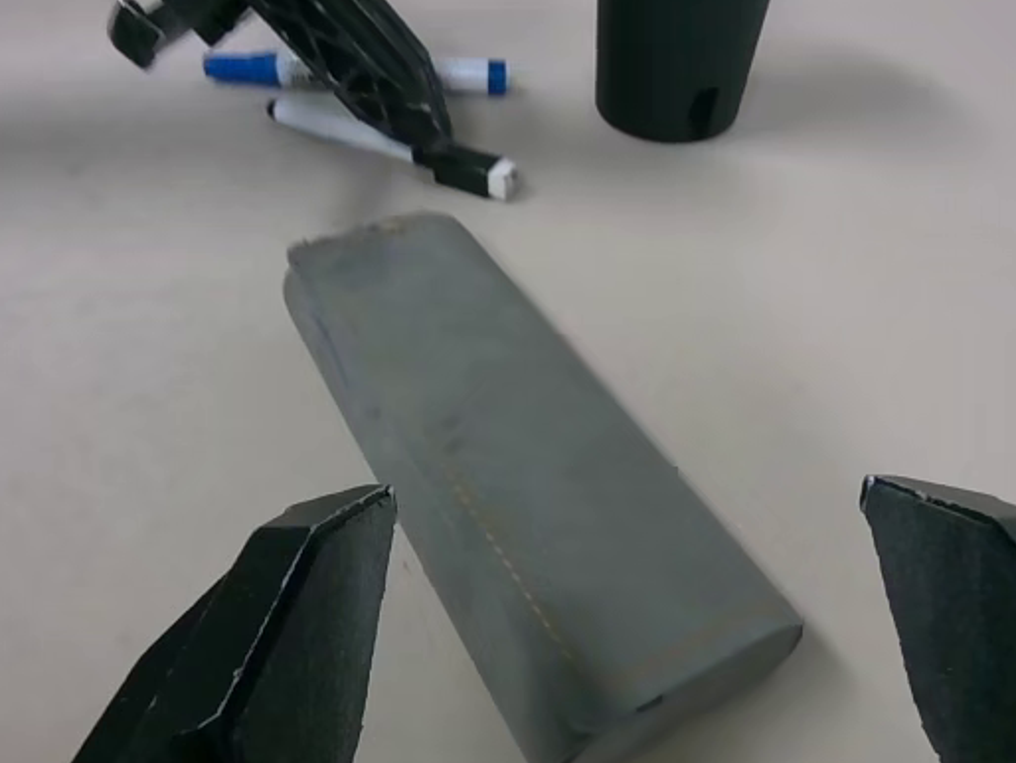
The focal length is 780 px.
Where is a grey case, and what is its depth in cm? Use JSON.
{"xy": [609, 611], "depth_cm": 12.9}
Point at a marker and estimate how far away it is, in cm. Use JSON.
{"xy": [491, 176], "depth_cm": 24.9}
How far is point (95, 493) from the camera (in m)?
0.180
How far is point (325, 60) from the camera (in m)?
0.237
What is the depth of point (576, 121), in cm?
29.1
